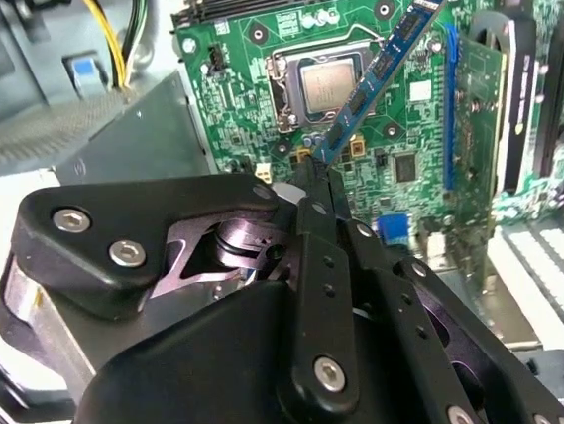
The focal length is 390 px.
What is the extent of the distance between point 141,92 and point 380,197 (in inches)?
6.95

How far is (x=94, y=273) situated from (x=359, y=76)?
0.694 ft

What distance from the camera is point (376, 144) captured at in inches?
10.58

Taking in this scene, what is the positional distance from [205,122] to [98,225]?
20.1cm

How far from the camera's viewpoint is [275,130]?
26.7cm

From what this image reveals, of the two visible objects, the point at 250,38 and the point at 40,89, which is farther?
the point at 40,89

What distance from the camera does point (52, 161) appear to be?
0.139 meters

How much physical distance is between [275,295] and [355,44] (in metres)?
0.192

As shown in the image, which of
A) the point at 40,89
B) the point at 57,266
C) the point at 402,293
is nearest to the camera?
the point at 57,266

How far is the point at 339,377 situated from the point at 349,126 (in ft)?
0.429

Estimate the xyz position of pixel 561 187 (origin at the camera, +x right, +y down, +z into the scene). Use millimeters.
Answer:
(202, -18, 278)

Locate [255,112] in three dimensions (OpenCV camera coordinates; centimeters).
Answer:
(-1.8, -6.6, 26.1)

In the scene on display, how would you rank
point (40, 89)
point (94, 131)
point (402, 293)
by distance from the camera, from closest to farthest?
point (402, 293), point (94, 131), point (40, 89)

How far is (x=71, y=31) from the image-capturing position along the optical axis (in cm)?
25.0

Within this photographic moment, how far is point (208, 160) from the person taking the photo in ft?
0.960

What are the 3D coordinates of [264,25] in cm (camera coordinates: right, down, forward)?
(-1.1, -11.1, 23.2)

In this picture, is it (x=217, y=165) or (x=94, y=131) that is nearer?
(x=94, y=131)

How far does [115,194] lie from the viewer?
0.087 m

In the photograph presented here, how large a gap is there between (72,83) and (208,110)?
3.79 inches

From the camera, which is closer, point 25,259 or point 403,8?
point 25,259

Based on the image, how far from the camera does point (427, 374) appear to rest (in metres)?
0.075

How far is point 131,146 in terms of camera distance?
18.5cm

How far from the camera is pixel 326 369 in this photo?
6.6 cm
